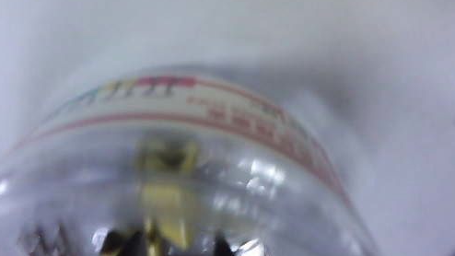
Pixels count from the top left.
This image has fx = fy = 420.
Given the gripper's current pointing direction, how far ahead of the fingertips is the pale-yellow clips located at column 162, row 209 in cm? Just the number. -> 2
